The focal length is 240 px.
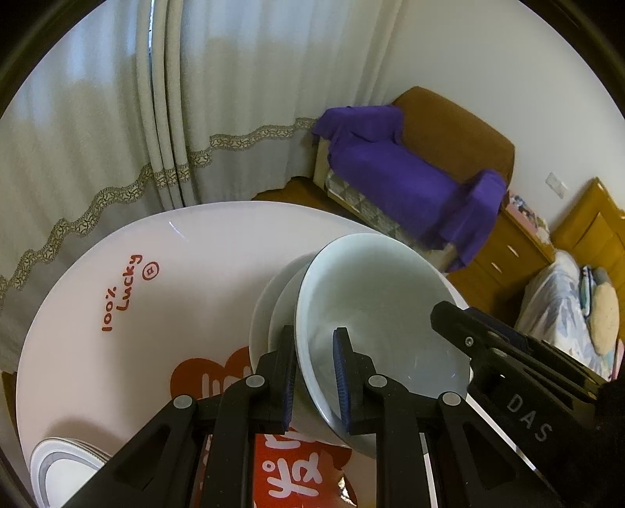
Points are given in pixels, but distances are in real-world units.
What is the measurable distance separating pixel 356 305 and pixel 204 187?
840mm

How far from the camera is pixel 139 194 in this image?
2.079 ft

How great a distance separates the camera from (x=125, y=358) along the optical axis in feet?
0.511

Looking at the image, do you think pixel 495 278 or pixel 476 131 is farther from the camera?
pixel 495 278

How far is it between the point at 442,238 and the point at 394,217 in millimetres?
210

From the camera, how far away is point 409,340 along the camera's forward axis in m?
0.162

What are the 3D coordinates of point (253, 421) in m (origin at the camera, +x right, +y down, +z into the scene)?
(-0.018, 0.048, 0.067)

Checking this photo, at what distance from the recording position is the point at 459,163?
991 millimetres

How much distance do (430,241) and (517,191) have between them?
73.5cm

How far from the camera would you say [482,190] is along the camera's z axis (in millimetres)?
735

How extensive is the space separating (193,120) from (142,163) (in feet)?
0.666

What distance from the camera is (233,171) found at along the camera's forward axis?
0.912 meters

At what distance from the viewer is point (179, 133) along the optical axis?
0.573 metres

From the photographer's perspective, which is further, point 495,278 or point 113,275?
point 495,278

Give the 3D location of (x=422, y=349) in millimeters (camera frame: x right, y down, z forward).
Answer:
(77, 56, 155)

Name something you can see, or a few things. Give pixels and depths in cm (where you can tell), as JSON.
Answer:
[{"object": "pale blue-white bowl", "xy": [375, 309], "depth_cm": 16.9}, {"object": "round white table", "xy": [188, 273]}]

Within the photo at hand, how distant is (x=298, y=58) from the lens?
2.244ft

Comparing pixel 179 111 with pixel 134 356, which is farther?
pixel 179 111
